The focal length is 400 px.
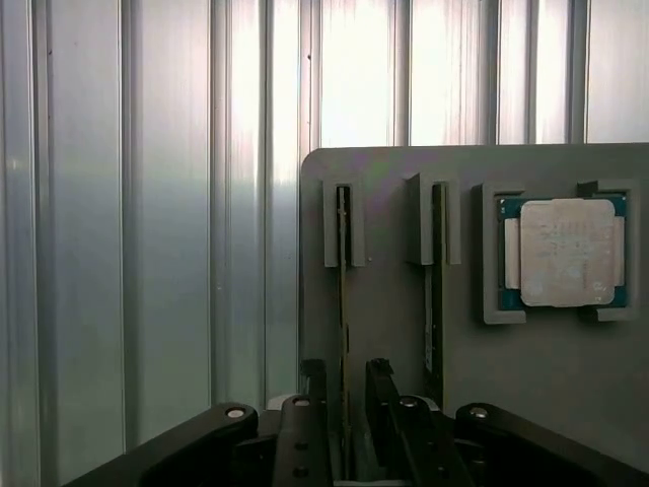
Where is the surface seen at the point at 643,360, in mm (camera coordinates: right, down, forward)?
(141, 50, 174)

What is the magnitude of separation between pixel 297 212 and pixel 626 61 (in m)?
0.163

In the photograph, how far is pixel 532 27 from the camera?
17.9cm

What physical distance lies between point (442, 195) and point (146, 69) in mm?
142

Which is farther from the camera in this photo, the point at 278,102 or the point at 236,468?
the point at 278,102

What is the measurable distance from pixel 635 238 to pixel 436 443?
0.448 ft

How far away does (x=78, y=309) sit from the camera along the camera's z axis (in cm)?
18.0

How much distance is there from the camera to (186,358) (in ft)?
0.590

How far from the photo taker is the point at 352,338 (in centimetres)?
17.5

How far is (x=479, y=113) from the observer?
7.04 inches

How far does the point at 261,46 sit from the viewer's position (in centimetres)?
18.0

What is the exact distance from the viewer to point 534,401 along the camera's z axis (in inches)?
6.88

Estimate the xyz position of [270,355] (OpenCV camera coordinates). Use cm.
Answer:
(-2.4, 4.8, 18.0)

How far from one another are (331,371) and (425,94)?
0.130 m

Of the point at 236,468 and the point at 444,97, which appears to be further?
the point at 444,97

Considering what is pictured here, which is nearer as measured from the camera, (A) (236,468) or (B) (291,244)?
(A) (236,468)

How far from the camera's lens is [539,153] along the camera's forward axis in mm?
173

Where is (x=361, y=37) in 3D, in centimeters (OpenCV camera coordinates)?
(1.7, -9.5, 17.9)

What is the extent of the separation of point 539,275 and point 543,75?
0.092 metres

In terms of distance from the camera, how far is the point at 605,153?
17.3cm

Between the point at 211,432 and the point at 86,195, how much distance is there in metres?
0.138
